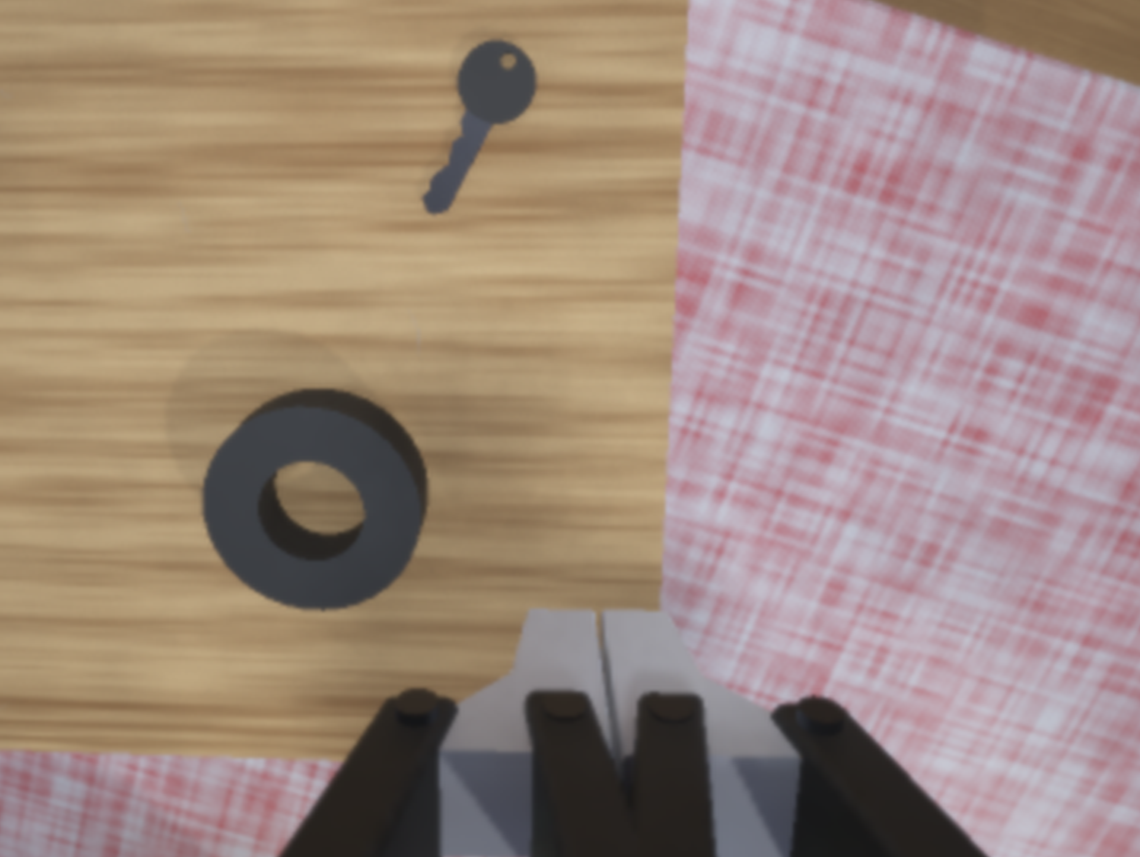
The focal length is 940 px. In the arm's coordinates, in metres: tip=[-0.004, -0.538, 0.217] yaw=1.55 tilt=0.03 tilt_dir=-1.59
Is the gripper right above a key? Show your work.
Key: at (485, 109)
Where the gripper would land: (570, 345)
Offset right in the image: about -0.024 m
Offset up in the image: about 0.068 m
Image right, in the arm's axes = (cos(yaw), sin(yaw)) = (cos(1.55), sin(1.55)) = (0.021, 1.000)
Image up, in the arm's axes = (-sin(yaw), cos(yaw)) = (-1.000, 0.021)
Move = offset right * image right + offset up * image up = -0.024 * (0.021, 1.000) + 0.068 * (-1.000, 0.021) = (-0.069, -0.023) m
New position = tip + move = (-0.004, -0.538) + (-0.069, -0.023) = (-0.073, -0.561) m
Distance to move = sqrt((-0.069)^2 + (-0.023)^2) = 0.073 m
Lined up (within 0.02 m)? 0.073 >= 0.02, so no
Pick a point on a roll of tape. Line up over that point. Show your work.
Roll of tape: at (291, 546)
Where the gripper would land: (570, 345)
Offset right in the image: about -0.084 m
Offset up in the image: about -0.062 m
Image right, in the arm's axes = (cos(yaw), sin(yaw)) = (cos(1.55), sin(1.55)) = (0.021, 1.000)
Image up, in the arm's axes = (-sin(yaw), cos(yaw)) = (-1.000, 0.021)
Move = offset right * image right + offset up * image up = -0.084 * (0.021, 1.000) + (-0.062) * (-1.000, 0.021) = (0.060, -0.085) m
New position = tip + move = (-0.004, -0.538) + (0.060, -0.085) = (0.056, -0.623) m
Distance to move = sqrt(0.060^2 + (-0.085)^2) = 0.104 m
Already lined up (within 0.02 m)? 0.104 >= 0.02, so no
